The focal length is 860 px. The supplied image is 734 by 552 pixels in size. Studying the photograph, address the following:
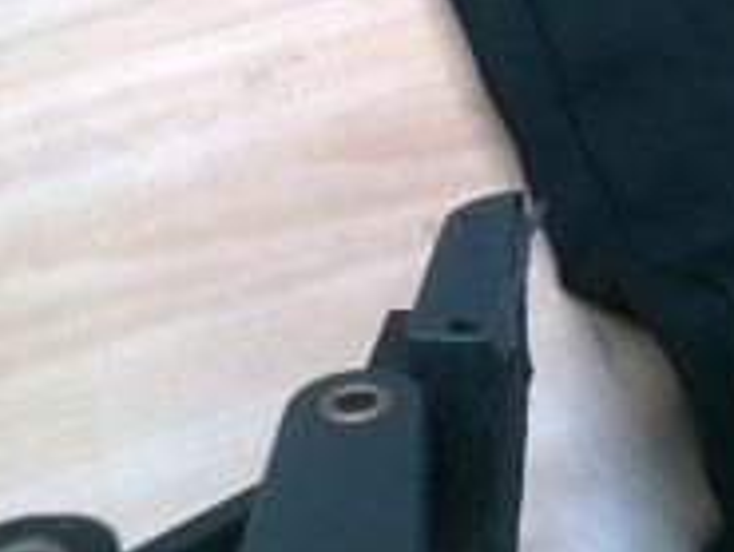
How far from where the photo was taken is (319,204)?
7.04 inches

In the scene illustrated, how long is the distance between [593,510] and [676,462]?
0.053 feet

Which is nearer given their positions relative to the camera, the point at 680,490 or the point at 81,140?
the point at 680,490

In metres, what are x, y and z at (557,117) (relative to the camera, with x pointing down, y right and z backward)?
(-0.033, 0.040, -0.175)

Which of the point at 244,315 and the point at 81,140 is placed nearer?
the point at 244,315

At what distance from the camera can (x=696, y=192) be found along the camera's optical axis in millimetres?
161

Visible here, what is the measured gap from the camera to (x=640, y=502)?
138 millimetres

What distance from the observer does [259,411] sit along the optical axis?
0.159 metres

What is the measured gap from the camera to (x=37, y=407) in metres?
0.168

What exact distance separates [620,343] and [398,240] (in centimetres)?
4.8

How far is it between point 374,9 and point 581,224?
78mm

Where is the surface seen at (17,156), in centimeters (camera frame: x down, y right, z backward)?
(-2.6, -7.2, -19.9)

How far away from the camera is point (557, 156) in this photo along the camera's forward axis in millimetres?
171

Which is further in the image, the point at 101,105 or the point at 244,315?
the point at 101,105

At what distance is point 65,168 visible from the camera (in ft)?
0.639

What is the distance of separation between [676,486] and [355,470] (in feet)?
0.298

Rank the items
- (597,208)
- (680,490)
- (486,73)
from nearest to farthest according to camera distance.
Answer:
(680,490)
(597,208)
(486,73)

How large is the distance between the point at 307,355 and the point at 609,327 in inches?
2.17

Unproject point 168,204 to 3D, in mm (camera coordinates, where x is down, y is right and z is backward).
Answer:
(-15, -39, -185)

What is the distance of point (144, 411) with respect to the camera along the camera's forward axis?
0.536 feet

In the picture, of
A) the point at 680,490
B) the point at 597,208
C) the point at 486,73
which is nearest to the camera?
the point at 680,490

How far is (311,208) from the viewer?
179 millimetres

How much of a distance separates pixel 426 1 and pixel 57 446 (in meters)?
0.121
